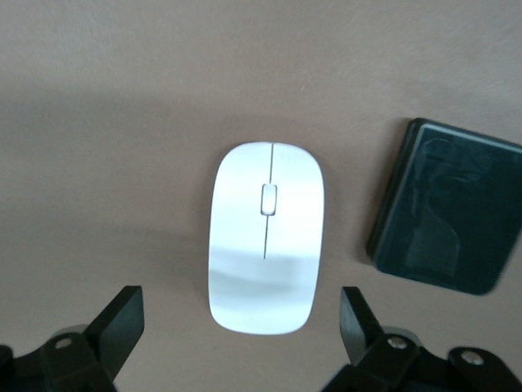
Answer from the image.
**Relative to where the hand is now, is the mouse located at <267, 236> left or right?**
Right

